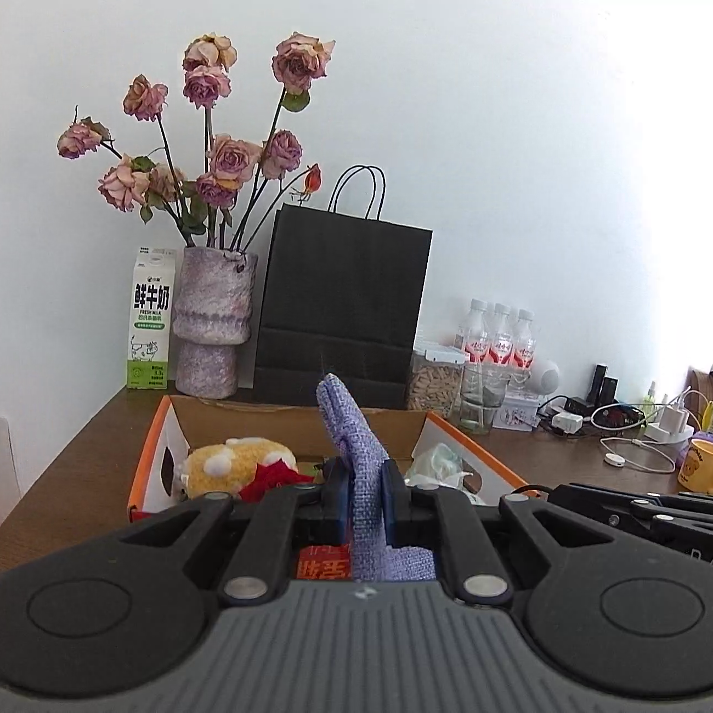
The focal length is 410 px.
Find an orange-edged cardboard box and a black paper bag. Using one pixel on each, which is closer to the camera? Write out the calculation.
Orange-edged cardboard box: pixel (185, 424), depth ≈ 43.0 cm
Black paper bag: pixel (344, 286), depth ≈ 64.6 cm
Compare the depths: 43.0 < 64.6
Closer to the camera: orange-edged cardboard box
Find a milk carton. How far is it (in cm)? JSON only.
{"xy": [155, 263], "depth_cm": 58.1}
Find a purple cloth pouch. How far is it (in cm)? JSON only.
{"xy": [374, 560], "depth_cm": 11.5}
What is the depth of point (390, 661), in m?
0.043
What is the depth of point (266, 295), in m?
0.618
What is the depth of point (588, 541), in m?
0.071
